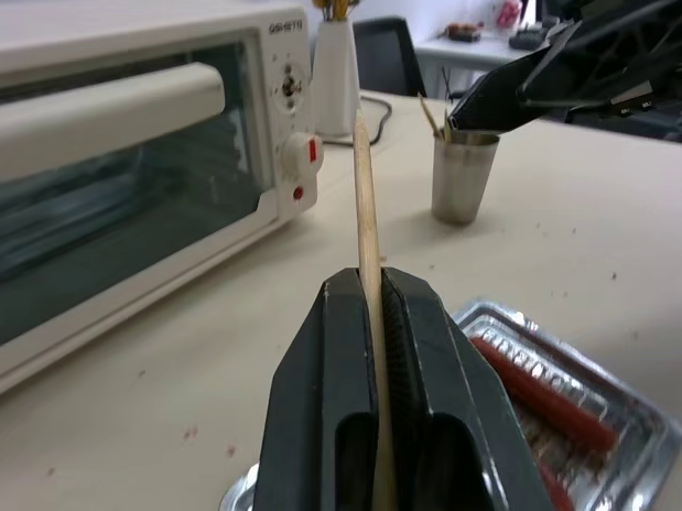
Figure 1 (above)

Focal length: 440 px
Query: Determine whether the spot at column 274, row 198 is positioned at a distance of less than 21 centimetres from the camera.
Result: Nope.
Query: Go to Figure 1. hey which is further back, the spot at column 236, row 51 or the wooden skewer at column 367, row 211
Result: I think the spot at column 236, row 51.
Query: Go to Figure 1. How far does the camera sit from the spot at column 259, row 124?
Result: About 33.1 centimetres.
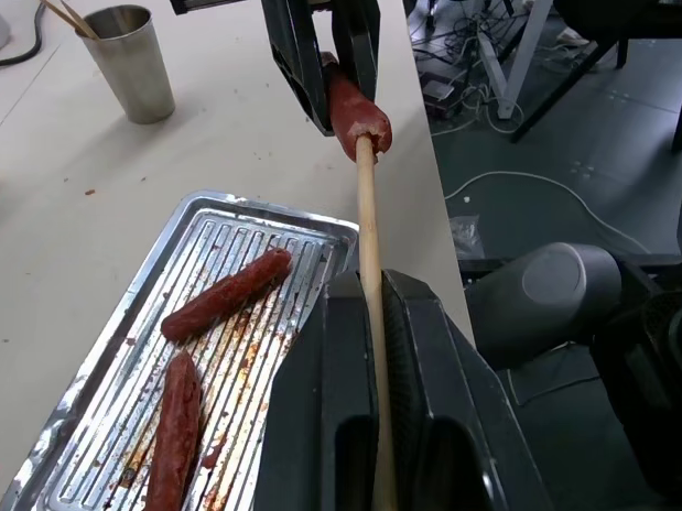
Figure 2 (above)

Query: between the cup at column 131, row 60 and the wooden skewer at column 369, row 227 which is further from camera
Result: The cup is the farther one.
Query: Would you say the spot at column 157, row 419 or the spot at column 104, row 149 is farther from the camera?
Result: Farther: the spot at column 104, row 149
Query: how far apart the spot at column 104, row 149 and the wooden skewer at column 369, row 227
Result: Estimated: 38.3 centimetres.
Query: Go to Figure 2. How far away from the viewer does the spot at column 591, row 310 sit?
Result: Estimated at 38.8 centimetres.
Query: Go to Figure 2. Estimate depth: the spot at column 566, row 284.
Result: The spot at column 566, row 284 sits about 39.3 centimetres away.
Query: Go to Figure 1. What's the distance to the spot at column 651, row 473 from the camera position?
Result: The spot at column 651, row 473 sits about 23.1 centimetres away.
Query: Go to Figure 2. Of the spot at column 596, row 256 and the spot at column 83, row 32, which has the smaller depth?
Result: Closer: the spot at column 83, row 32
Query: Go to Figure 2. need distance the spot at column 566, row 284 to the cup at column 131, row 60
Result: Best guess: 42.5 centimetres.
